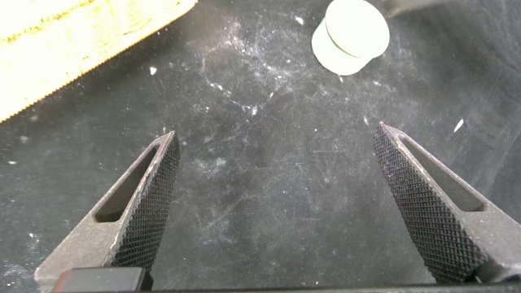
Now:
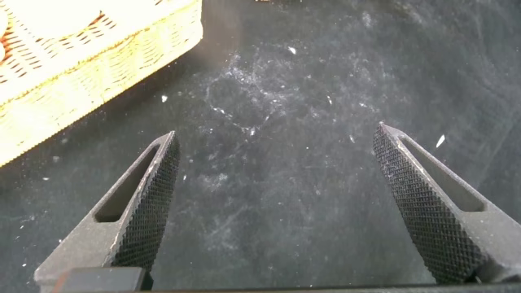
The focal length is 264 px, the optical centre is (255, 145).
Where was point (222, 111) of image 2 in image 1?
[220, 87]
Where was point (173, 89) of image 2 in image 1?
[164, 59]
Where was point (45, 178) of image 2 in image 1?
[11, 162]
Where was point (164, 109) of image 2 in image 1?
[152, 83]
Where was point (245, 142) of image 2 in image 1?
[246, 122]
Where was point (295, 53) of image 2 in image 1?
[302, 23]
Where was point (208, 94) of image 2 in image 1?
[204, 67]
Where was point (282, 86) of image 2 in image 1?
[288, 61]
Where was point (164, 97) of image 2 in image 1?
[153, 69]
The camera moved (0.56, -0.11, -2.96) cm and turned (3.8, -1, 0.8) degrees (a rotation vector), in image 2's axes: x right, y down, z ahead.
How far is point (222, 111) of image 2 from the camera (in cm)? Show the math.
Match in image 1: (220, 87)
Lens distortion: small
Corrected for the turn = (220, 87) rotated by (-3.8, 1, -0.8) degrees = (224, 106)
Parallax in y = 106 - 111 = -5 px, too small to triangulate
Depth by eye ≈ 26.3 cm
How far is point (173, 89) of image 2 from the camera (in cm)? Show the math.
Match in image 1: (164, 59)
Lens distortion: small
Corrected for the turn = (164, 59) rotated by (-3.8, 1, -0.8) degrees = (170, 80)
Parallax in y = 80 - 89 = -9 px, too small to triangulate
Depth by eye ≈ 25.9 cm
